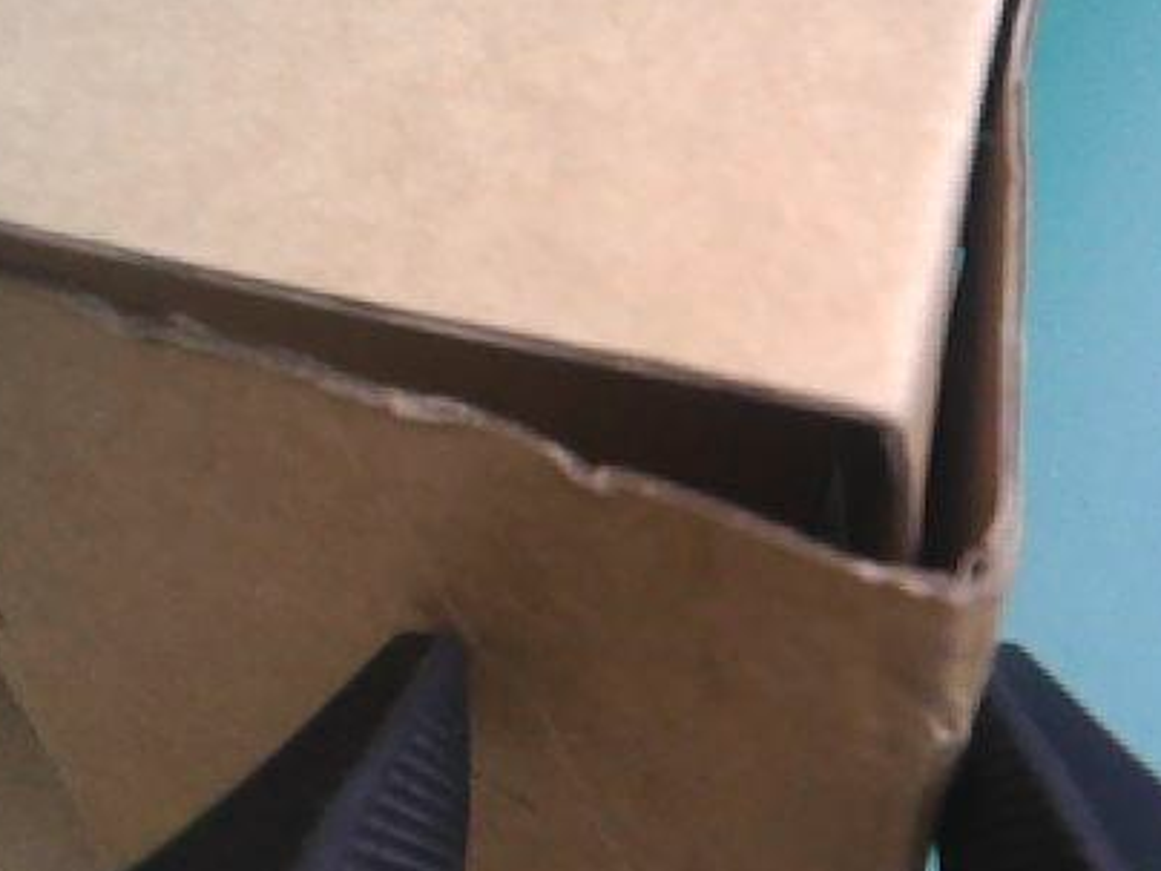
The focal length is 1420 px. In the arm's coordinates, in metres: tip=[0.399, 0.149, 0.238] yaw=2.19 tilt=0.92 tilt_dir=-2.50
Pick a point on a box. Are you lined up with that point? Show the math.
Box: at (377, 194)
Spot straight below the gripper: (705, 737)
Error right in the image ~ -0.025 m
Error up in the image ~ 0.032 m
Image right, in the arm's axes = (cos(yaw), sin(yaw)) = (cos(2.19), sin(2.19)) = (-0.580, 0.814)
Image up, in the arm's axes = (-sin(yaw), cos(yaw)) = (-0.814, -0.580)
Move = error right * image right + error up * image up = -0.025 * (-0.580, 0.814) + 0.032 * (-0.814, -0.580) = (-0.012, -0.039) m
Target = tip + move = (0.399, 0.149) + (-0.012, -0.039) = (0.387, 0.110) m
Length of the move = sqrt((-0.012)**2 + (-0.039)**2) = 0.041 m
Lined up (within 0.02 m)? 0.041 >= 0.02, so no
